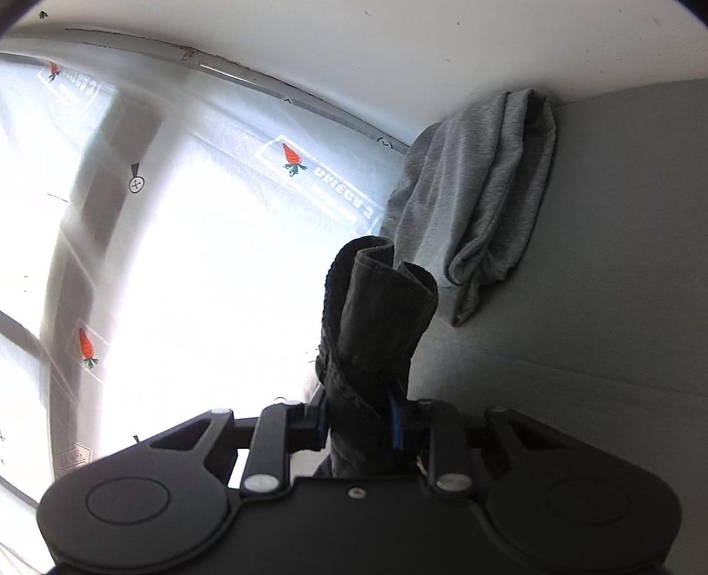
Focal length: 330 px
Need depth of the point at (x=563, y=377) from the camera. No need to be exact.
19 centimetres.
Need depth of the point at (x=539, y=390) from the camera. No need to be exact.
20 centimetres.
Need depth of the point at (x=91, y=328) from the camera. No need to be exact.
44 centimetres.
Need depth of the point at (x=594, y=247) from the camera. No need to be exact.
19 centimetres.
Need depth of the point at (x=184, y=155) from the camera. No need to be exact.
43 centimetres.
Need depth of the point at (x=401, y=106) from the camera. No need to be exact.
41 centimetres.
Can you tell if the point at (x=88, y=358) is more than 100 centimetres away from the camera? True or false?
False.
